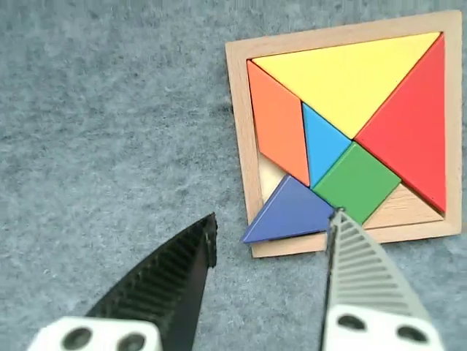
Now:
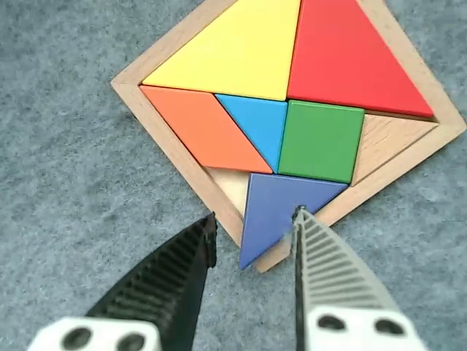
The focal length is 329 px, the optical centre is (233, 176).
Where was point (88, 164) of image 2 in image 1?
[176, 140]
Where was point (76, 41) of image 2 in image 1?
[200, 29]
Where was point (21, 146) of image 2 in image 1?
[119, 105]
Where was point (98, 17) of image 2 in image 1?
[227, 14]
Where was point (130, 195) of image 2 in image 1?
[205, 177]
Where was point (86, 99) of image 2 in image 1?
[193, 83]
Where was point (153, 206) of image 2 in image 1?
[222, 192]
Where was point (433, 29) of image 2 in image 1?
out of view
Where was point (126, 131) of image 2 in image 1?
[219, 121]
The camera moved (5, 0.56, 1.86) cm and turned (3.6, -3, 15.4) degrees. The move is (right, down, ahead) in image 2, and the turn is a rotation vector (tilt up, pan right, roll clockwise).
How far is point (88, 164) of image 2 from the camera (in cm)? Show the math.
Same point in image 1: (176, 140)
Lens distortion: small
Without the rotation = (176, 140) rotated by (-3.6, 3, -15.4) degrees = (189, 175)
Parallax in x = 189 − 88 = 101 px
Pixels from centre = 189 − 233 = -44 px
Depth = (focal length × move right − pixels from centre × move ahead) ÷ parallax = (329 × 5 − (-44) × 1.86) ÷ 101 = (1645 − (-81.84)) ÷ 101 = 1726.84 ÷ 101 = 17.1 cm
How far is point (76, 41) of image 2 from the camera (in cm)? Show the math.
Same point in image 1: (200, 29)
Lens distortion: small
Without the rotation = (200, 29) rotated by (-3.6, 3, -15.4) degrees = (184, 65)
Parallax in x = 184 − 76 = 108 px
Pixels from centre = 184 − 233 = -49 px
Depth = (focal length × move right − pixels from centre × move ahead) ÷ parallax = (329 × 5 − (-49) × 1.86) ÷ 108 = (1645 − (-91.14)) ÷ 108 = 1736.14 ÷ 108 = 16.1 cm
